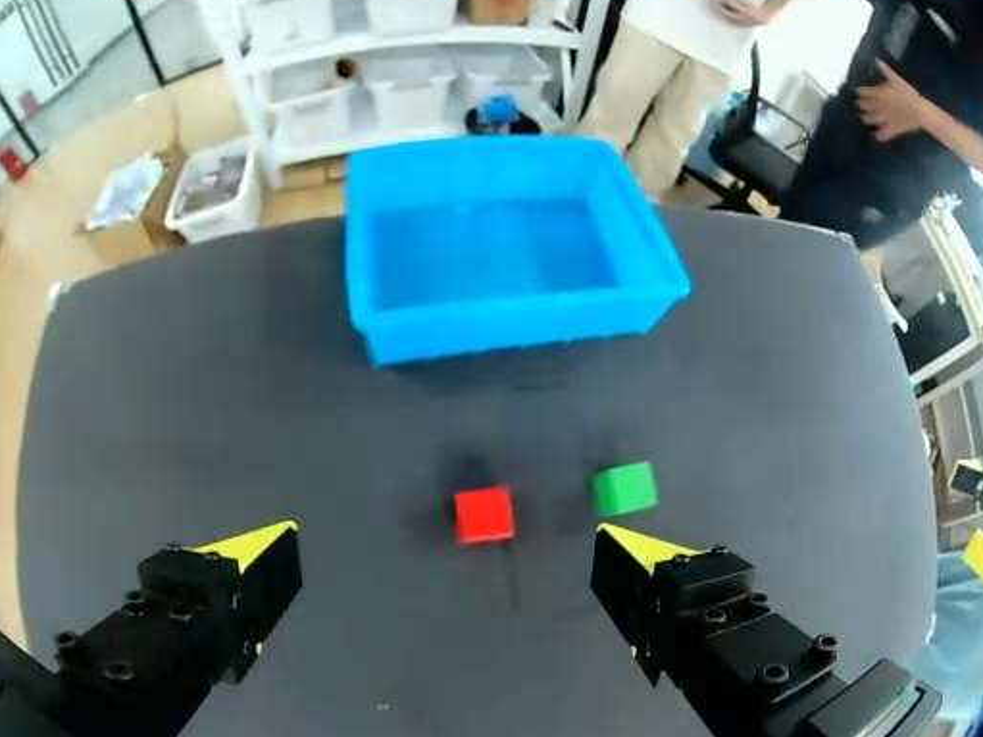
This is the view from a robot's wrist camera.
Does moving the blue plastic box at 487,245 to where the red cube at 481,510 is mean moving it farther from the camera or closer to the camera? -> closer
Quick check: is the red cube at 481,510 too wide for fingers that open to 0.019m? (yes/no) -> yes
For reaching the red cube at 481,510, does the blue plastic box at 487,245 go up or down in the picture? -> down
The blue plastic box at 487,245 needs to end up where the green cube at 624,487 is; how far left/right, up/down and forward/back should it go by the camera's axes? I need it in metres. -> right 0.077m, down 0.183m, back 0.099m
